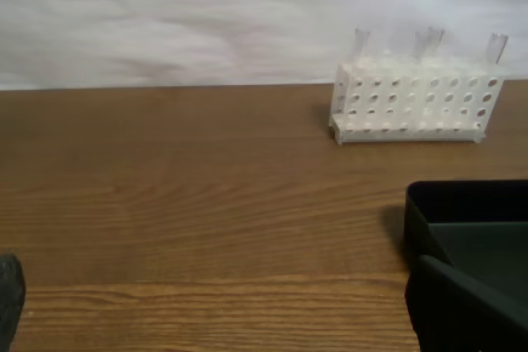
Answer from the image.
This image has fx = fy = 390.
Operator: What's the straight-line gap from fingertip to the black tray @ (518,231) in cm?
Robot: 36.8
Operator: Which way, and how far, should the hand shift sideways to be centered on the white perforated rack @ (419,97) in cm? Use signs: + is right.
Robot: 22.8
Operator: how much further does the gripper need to advance to be level with the white perforated rack @ (419,97)
(in cm)
Robot: 35.9
